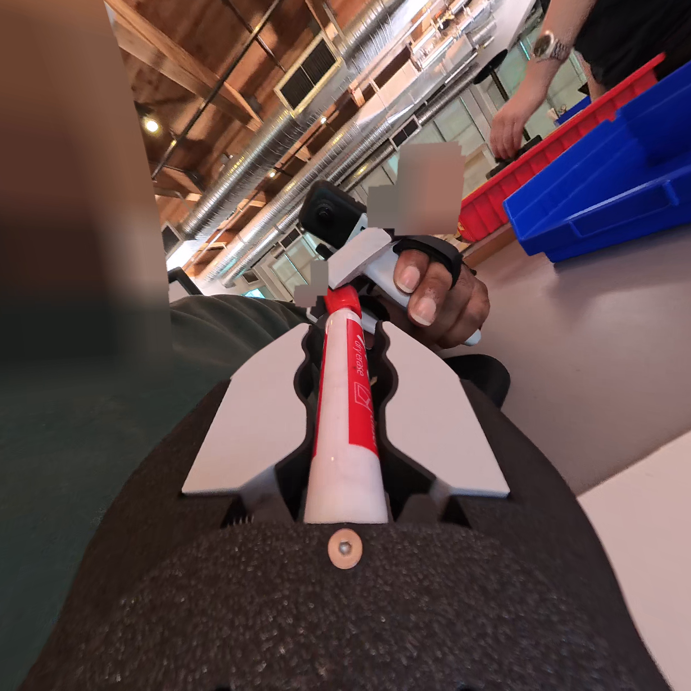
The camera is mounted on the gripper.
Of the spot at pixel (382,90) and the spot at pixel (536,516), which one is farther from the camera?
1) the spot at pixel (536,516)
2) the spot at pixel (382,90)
2)
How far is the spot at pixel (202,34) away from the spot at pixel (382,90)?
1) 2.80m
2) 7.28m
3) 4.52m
1)
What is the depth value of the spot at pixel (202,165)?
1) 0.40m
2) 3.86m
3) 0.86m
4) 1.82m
2)
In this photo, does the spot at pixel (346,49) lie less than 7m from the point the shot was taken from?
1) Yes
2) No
1)
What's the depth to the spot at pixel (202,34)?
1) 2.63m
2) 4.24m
1)
